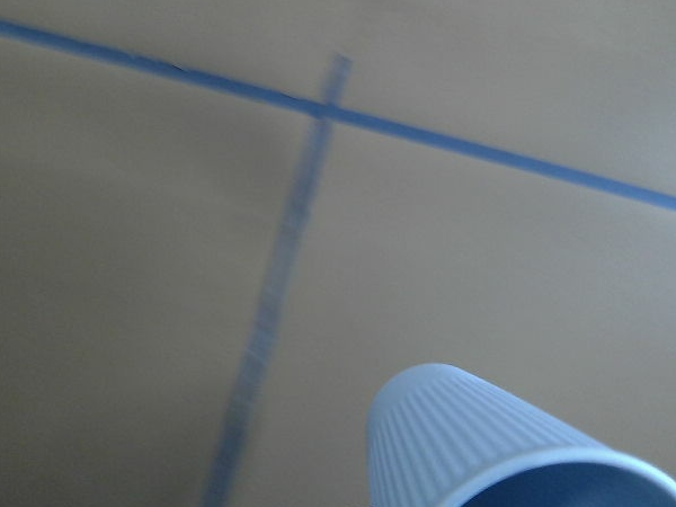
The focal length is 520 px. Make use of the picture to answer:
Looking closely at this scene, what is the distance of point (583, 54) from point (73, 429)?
1.407 feet

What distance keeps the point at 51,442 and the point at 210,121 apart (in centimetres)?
24.2

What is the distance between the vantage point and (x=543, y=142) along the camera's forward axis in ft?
1.178

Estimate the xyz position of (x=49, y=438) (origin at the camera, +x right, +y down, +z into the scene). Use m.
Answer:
(-0.196, 0.126, 0.355)

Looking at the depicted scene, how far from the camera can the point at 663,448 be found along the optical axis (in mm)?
397

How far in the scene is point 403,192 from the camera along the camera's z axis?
356mm

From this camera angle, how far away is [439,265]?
1.196 ft

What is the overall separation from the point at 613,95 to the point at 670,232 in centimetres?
10.8

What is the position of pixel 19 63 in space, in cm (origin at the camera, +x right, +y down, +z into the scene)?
(-19.8, -11.8, 32.9)

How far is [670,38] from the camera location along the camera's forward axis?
35.6 centimetres

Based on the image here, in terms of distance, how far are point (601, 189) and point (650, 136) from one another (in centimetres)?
5.0

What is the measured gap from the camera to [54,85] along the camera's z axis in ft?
1.090

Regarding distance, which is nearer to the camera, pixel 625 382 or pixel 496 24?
pixel 496 24

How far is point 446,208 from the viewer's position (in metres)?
0.360

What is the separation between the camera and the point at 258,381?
36.3 cm

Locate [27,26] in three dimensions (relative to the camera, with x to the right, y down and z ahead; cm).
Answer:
(-19.2, -14.0, 32.7)

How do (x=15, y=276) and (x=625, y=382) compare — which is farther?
(x=625, y=382)

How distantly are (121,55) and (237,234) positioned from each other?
133 mm

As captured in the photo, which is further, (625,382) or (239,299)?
(625,382)

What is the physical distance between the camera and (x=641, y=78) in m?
0.358

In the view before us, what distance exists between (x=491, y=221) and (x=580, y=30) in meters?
0.139
